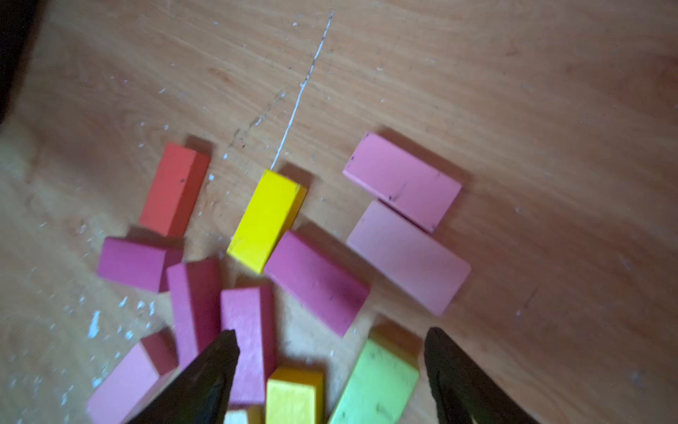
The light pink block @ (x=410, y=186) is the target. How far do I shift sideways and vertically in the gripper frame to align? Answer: It's 0.044 m to the right and 0.037 m up in the gripper's frame.
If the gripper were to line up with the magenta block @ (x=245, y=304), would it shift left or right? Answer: Left, I think.
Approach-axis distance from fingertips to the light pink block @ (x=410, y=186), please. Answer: That'd be 0.065 m.
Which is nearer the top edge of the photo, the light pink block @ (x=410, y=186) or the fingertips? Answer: The light pink block @ (x=410, y=186) is closer to the top edge than the fingertips.
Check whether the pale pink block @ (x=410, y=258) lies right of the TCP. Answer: Yes
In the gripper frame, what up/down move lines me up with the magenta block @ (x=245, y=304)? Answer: The up/down offset of the magenta block @ (x=245, y=304) from the tool axis, in the gripper frame, is 0.029 m down.
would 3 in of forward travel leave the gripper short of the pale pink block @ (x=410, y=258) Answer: No
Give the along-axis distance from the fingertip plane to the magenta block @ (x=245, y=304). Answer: 0.045 m along the approach axis.
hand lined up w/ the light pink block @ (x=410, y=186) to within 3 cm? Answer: No
